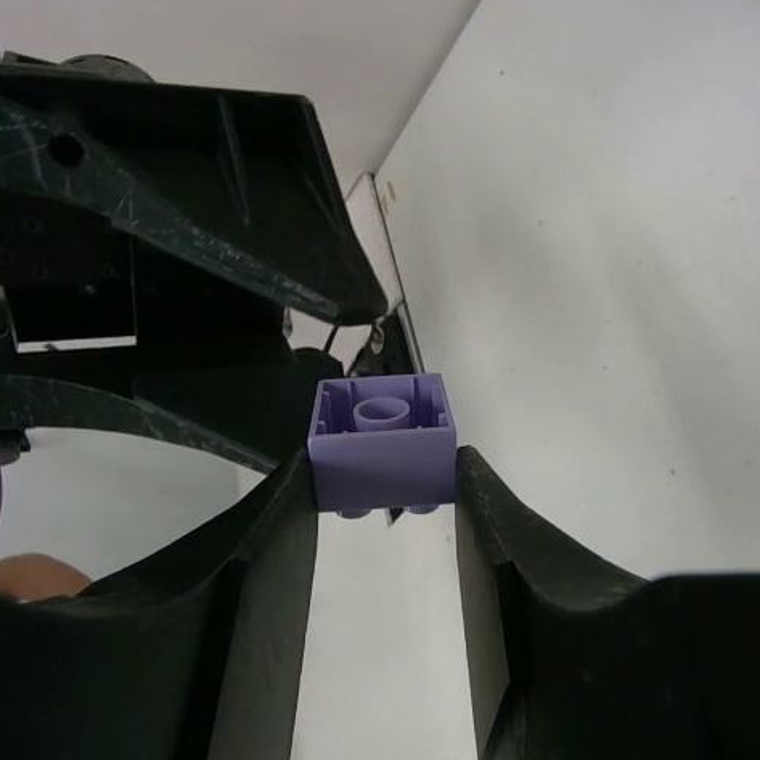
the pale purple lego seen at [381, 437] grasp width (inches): 1.3
